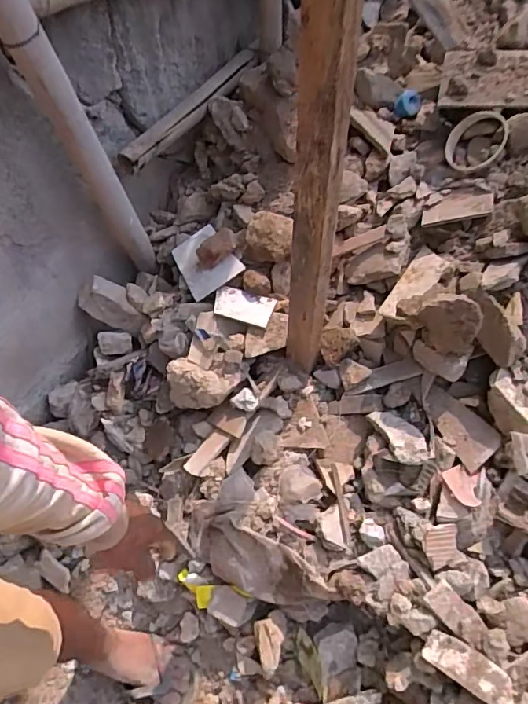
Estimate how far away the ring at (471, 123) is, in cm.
101.1
